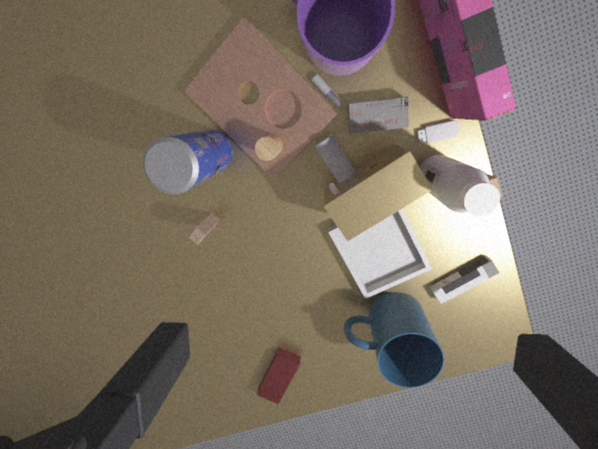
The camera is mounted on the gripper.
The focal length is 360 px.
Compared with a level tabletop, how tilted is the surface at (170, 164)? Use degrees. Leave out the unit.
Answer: 0
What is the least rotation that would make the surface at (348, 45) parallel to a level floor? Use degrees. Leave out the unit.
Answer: 0
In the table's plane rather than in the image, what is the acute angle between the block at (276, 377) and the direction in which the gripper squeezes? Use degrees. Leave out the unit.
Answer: 66
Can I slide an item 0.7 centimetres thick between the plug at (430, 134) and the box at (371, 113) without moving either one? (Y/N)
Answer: Y
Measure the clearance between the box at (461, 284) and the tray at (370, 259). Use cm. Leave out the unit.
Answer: 3.1
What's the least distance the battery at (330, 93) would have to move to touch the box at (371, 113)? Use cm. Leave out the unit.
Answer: 0.5
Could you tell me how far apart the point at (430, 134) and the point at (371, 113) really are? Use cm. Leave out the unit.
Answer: 7.7
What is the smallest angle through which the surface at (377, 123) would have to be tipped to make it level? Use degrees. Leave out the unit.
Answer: 0
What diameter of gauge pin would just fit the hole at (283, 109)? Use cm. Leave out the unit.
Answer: 4.3
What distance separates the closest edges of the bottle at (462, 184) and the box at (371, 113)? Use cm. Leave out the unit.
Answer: 4.8
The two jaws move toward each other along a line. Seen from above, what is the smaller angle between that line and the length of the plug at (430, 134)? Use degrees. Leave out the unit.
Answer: 13
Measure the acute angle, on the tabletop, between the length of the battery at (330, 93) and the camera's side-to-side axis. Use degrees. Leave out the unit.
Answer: 45
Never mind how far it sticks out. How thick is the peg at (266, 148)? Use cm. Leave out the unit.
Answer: 2.6
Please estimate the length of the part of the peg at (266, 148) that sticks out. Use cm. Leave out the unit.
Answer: 4.3
